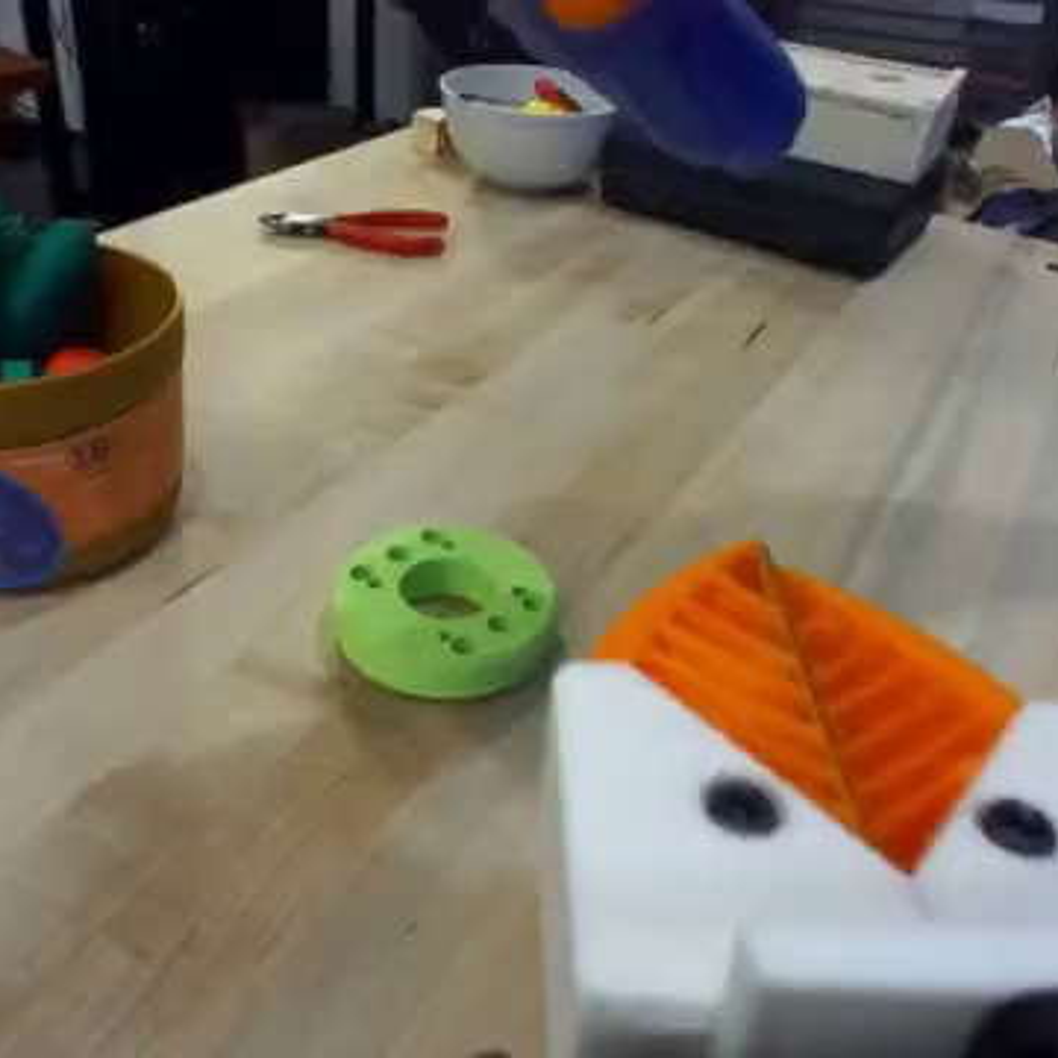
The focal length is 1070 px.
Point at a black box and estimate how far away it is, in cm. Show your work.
Location: (806, 204)
Endpoints: (600, 183), (924, 225)
Apparent size = √((924 - 600)² + (225 - 183)²) = 327 px
Physical size ≈ 24.7 cm
Depth = focal length × physical size / apparent size = 1070 × 24.7 / 327 = 80.8 cm
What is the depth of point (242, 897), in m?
0.323
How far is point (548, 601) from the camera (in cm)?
41.5
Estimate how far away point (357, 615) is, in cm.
40.1
